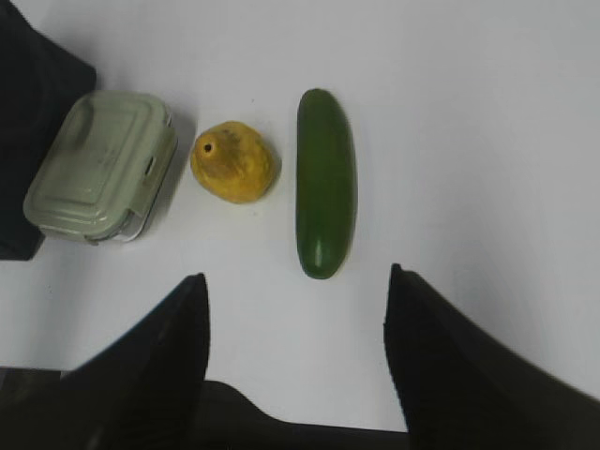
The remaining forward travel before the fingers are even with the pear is 253 millimeters.
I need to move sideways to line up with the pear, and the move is 46 millimeters to the left.
